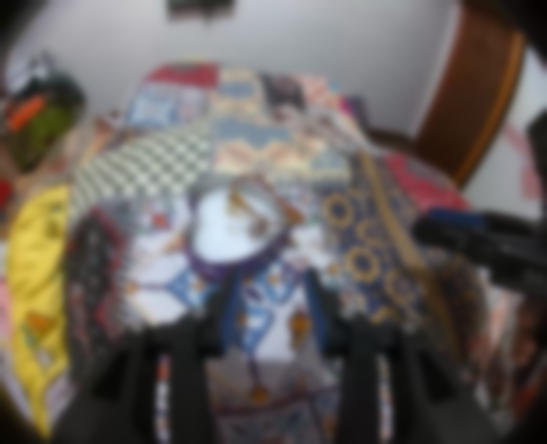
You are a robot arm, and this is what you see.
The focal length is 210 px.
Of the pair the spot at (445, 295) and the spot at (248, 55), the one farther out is the spot at (248, 55).
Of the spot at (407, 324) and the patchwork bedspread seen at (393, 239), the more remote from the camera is the patchwork bedspread seen at (393, 239).
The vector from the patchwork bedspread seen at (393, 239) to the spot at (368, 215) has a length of 4.6 centimeters.
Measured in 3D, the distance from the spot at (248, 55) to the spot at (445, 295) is 150.0 centimeters.
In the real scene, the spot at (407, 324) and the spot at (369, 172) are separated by 24.9 centimeters, point to point.
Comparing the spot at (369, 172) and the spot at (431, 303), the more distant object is the spot at (369, 172).
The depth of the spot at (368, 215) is 24.7 centimeters.
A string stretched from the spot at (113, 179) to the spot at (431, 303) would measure 39.6 centimeters.
